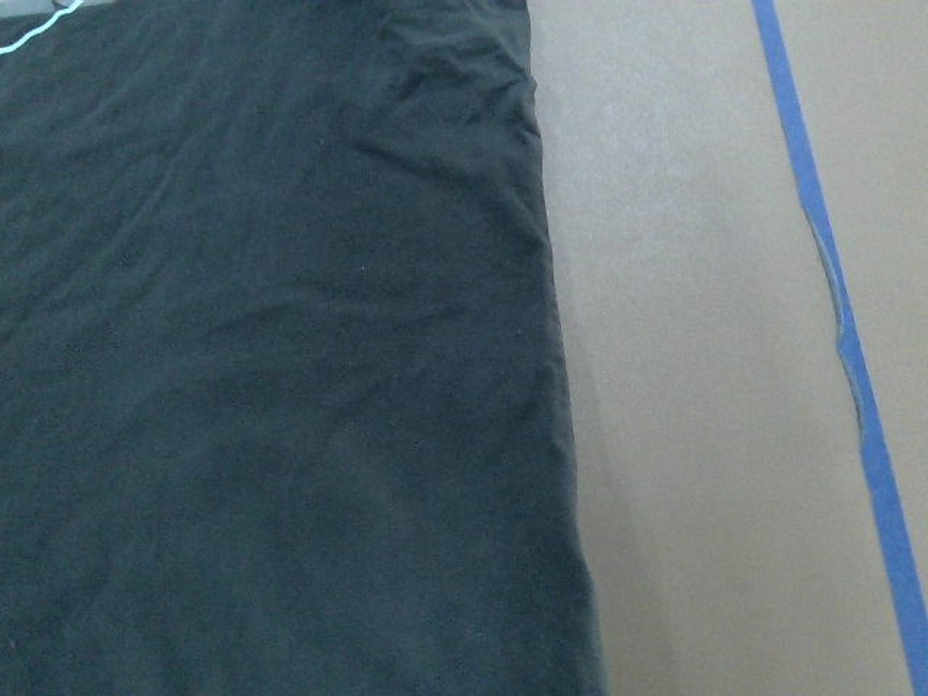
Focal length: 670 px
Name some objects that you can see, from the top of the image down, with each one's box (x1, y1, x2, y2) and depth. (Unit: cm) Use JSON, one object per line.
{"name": "blue tape strip", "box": [754, 0, 928, 696], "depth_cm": 23.8}
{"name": "dark gray cloth", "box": [0, 0, 605, 696], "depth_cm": 27.5}

